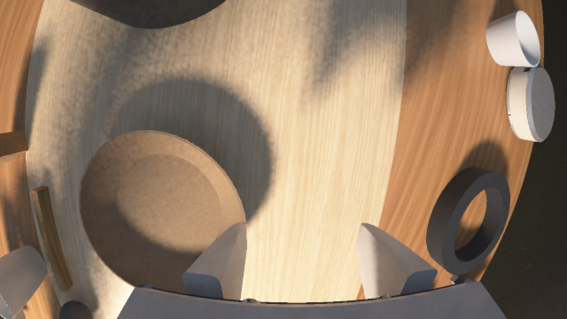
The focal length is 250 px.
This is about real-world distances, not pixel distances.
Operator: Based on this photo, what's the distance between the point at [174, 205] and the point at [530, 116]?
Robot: 32.4 cm
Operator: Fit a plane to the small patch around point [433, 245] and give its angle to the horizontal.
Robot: 90 degrees
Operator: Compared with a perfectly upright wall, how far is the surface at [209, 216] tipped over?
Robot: 90 degrees
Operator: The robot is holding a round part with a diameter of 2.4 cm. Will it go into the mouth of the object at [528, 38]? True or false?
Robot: True
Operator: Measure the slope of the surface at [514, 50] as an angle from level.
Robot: 85 degrees
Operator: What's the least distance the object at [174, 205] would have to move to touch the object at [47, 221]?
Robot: 6.1 cm
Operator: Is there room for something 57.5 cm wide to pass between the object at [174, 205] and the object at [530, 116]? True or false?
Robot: False
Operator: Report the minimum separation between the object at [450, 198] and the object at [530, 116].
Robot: 5.9 cm
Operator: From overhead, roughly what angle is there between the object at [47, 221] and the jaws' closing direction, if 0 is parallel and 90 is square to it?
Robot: 88 degrees
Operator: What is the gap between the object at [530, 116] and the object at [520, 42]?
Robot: 0.5 cm
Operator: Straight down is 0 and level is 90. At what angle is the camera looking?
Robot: 13 degrees
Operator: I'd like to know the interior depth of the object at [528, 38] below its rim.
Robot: 3.7 cm
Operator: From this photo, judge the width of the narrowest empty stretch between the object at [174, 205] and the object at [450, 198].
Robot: 15.8 cm
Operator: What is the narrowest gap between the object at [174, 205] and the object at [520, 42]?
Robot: 26.1 cm
